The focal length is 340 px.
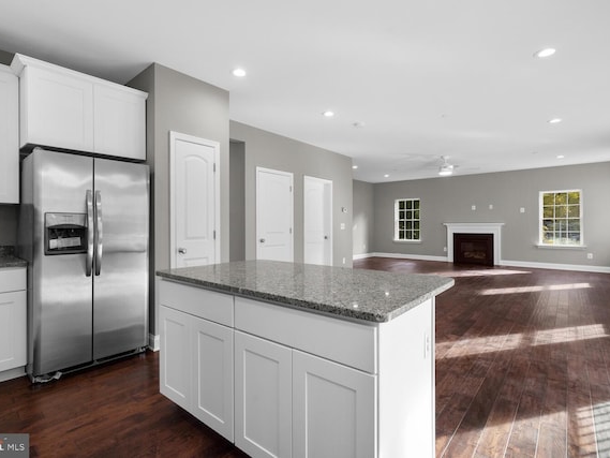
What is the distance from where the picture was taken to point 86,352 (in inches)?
102

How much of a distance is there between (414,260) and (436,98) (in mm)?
7234

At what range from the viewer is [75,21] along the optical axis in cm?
245

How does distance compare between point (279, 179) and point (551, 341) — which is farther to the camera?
point (279, 179)

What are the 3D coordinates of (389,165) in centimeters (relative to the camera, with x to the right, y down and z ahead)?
(211, -158, 844)

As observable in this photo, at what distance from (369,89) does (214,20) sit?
1.90 meters

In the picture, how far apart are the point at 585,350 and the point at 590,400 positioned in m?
1.14

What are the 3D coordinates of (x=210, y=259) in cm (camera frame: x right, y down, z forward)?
(-99, 31, 350)

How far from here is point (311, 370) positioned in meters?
1.28

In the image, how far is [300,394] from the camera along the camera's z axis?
1.31 metres

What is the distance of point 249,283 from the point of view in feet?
5.23

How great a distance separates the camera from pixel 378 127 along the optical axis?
5.20 metres

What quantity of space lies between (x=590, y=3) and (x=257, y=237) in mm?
4216

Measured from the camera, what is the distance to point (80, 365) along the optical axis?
2.64 m

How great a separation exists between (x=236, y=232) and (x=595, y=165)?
8602mm

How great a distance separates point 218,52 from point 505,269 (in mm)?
8400

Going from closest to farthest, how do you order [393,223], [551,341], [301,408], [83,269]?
[301,408], [83,269], [551,341], [393,223]

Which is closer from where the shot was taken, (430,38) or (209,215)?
(430,38)

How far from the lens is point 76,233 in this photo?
8.53 ft

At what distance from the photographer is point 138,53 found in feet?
9.54

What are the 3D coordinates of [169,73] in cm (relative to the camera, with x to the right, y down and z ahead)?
(-129, -148, 318)

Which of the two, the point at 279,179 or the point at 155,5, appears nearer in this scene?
the point at 155,5

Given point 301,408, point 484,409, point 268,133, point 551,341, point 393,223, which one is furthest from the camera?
point 393,223
